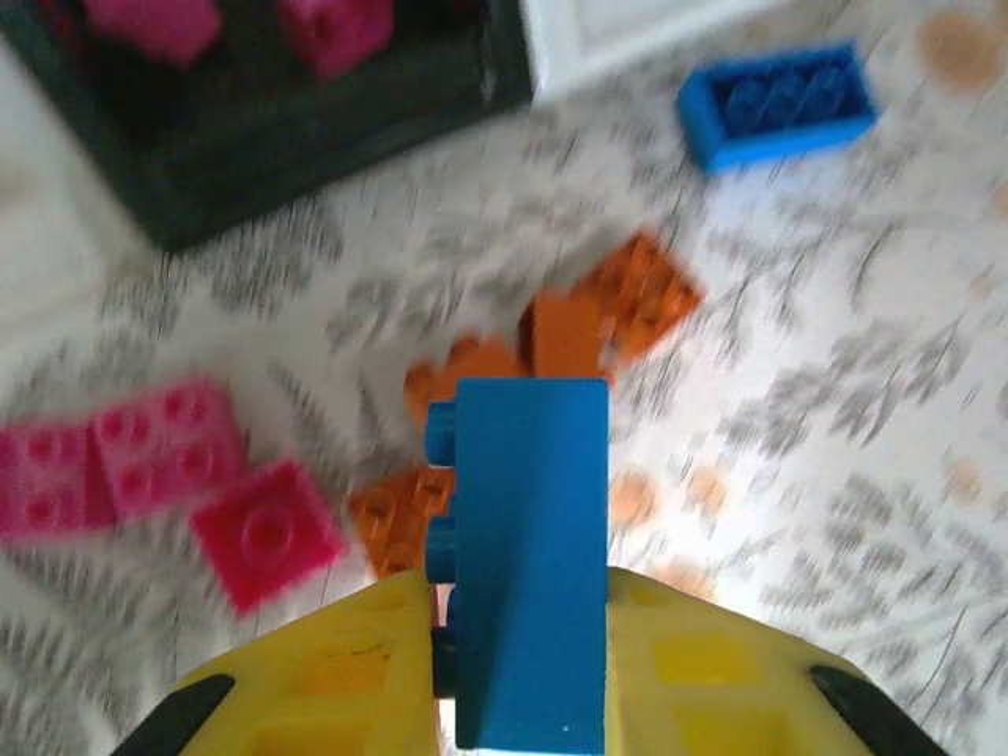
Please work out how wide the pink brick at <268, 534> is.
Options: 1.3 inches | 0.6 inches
1.3 inches
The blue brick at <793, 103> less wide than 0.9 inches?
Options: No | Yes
No
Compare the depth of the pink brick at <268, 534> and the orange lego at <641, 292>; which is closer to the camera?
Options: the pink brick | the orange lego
the pink brick
